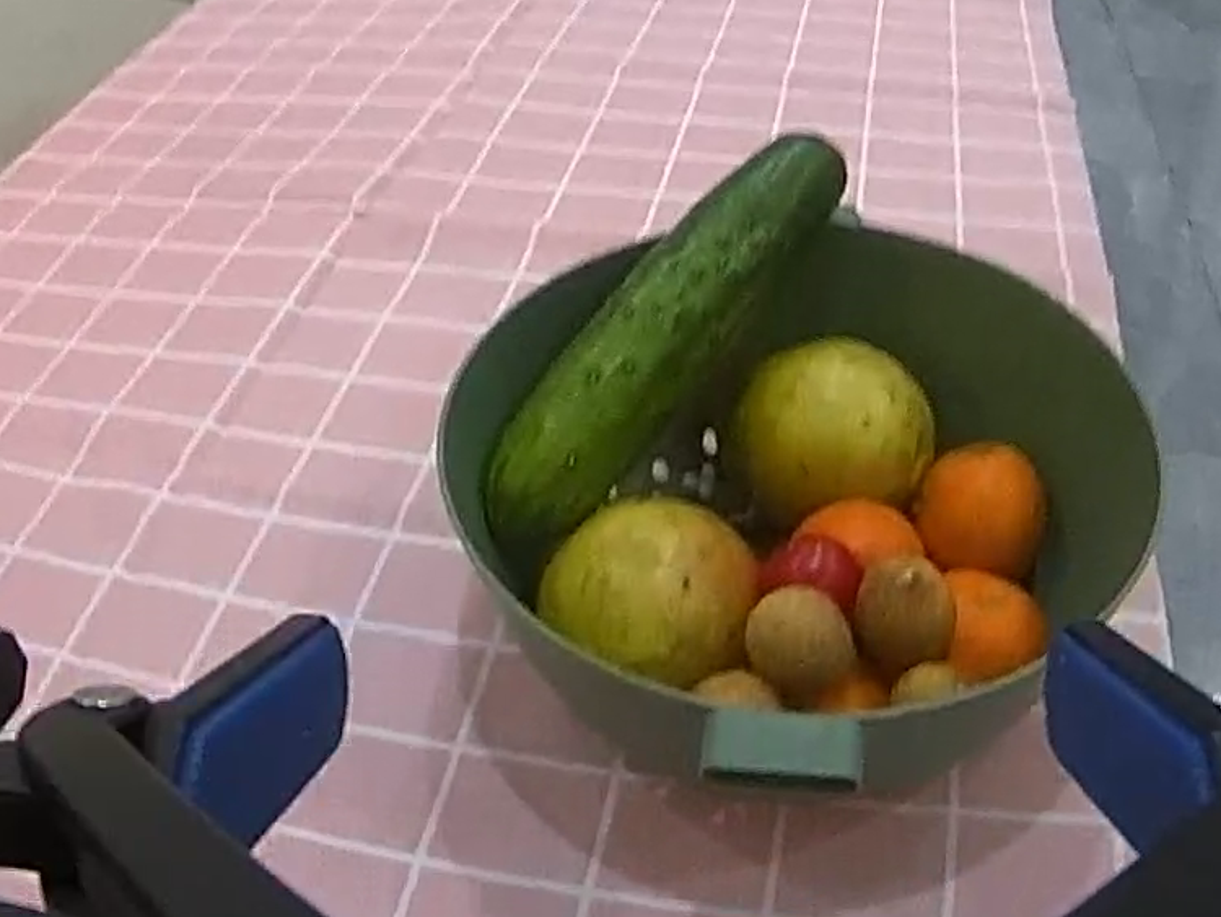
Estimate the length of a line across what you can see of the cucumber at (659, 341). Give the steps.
True span ≈ 3.4 cm
Edges: (608, 299), (703, 377)
Span in pixels = sqrt((703 - 608)^2 + (377 - 299)^2) = 123 px
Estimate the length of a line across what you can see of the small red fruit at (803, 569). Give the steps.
True span ≈ 2.6 cm
Edges: (765, 560), (859, 584)
Span in pixels = sqrt((859 - 765)^2 + (584 - 560)^2) = 97 px
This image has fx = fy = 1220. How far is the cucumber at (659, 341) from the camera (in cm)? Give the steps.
Depth = focal length * true span / span in pixels = 1220 * 3.4 / 123 = 33.7 cm
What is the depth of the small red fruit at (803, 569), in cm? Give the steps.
Depth = focal length * true span / span in pixels = 1220 * 2.6 / 97 = 32.7 cm
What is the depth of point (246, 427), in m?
0.436
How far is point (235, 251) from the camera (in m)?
0.531
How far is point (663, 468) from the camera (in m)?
0.407
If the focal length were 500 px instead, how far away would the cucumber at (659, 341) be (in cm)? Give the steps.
Depth = focal length * true span / span in pixels = 500 * 3.4 / 123 = 13.8 cm
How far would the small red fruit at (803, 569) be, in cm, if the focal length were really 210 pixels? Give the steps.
Depth = focal length * true span / span in pixels = 210 * 2.6 / 97 = 5.6 cm
